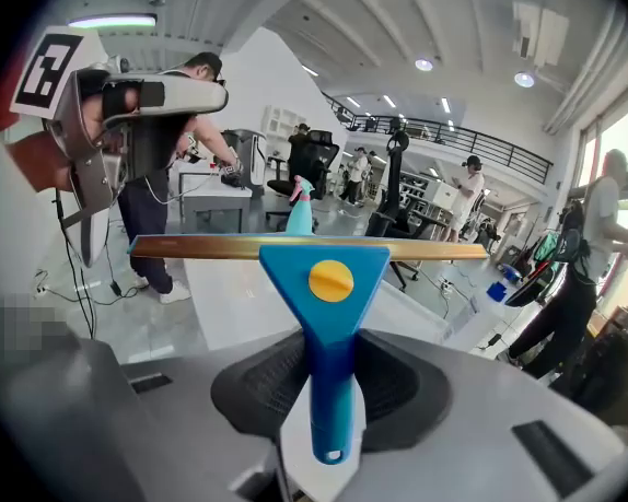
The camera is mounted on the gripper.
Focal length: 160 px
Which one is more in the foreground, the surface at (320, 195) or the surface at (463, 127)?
the surface at (320, 195)
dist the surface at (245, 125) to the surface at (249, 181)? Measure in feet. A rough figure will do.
approx. 5 feet
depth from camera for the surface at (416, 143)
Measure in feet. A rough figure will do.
approx. 15 feet
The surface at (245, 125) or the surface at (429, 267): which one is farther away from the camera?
the surface at (245, 125)
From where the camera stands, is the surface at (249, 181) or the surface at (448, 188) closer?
the surface at (448, 188)
